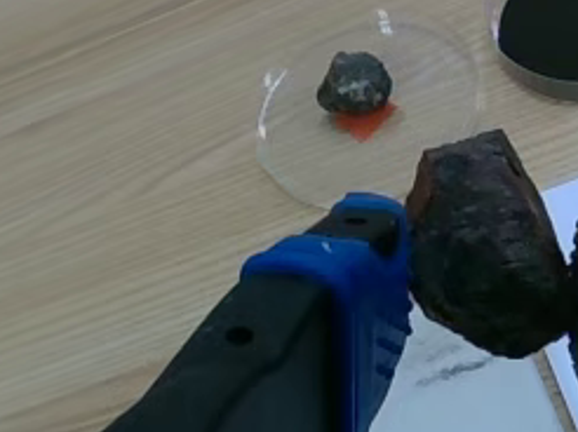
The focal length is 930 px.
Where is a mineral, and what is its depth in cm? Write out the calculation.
Pixel: (487, 252)
Endpoints: (409, 279), (551, 223)
Size in the image = sqrt((551 - 409)**2 + (279 - 223)**2) = 153 px
Real size ~ 2.4 cm
Depth = focal length * real size / size in the image = 930 * 2.4 / 153 = 14.6 cm
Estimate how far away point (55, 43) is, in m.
0.436
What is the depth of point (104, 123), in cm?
40.0
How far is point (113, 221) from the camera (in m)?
0.370
